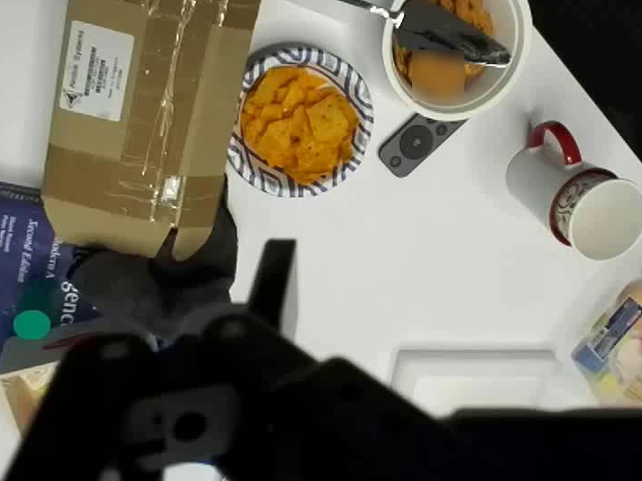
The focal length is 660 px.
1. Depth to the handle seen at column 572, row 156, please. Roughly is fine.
about 68cm
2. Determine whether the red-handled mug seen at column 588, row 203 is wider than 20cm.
no
